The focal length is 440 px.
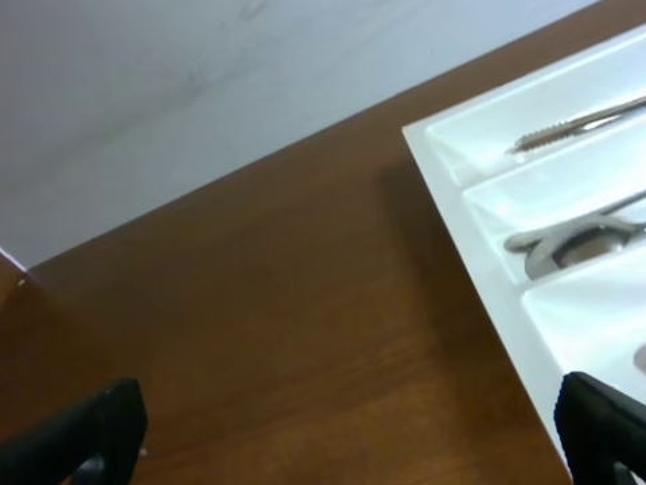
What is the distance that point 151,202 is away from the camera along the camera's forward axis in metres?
0.666

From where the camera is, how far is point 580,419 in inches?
3.27

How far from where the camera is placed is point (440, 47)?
0.557 meters

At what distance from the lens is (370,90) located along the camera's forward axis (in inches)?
23.06

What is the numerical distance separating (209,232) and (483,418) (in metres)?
0.386

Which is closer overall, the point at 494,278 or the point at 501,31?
the point at 494,278

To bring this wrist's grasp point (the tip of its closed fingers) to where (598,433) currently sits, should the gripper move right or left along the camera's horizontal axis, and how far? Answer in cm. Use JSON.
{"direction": "right", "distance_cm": 4.5}

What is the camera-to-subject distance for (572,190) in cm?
29.8

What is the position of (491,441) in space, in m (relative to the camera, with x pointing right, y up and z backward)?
(0.088, -0.103, -0.220)

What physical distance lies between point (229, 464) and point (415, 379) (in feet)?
0.433

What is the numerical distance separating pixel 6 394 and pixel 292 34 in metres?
0.507

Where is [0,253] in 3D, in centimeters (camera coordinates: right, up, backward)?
(-48.9, -1.8, -69.5)

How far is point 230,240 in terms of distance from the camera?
49.1 centimetres

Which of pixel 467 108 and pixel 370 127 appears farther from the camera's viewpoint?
pixel 370 127

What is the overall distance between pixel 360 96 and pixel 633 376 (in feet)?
1.561

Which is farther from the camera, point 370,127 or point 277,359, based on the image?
point 370,127

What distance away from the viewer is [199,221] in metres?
0.561

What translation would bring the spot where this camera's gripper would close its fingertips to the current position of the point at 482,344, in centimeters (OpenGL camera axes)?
(9.3, -2.9, -16.8)

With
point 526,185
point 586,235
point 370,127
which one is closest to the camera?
point 586,235

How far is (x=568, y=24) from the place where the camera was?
0.506 meters

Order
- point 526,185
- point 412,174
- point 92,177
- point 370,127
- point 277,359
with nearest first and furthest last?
point 526,185 < point 277,359 < point 412,174 < point 370,127 < point 92,177

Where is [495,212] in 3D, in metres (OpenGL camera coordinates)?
(0.125, 0.022, -0.306)

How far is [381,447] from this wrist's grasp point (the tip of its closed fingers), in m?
0.174

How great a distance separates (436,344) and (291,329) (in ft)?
0.396

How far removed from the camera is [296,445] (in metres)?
0.272

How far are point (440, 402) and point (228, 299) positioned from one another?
23.1 centimetres

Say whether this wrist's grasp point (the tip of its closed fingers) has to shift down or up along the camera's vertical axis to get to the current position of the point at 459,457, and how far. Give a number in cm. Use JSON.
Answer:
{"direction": "down", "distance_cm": 7.8}
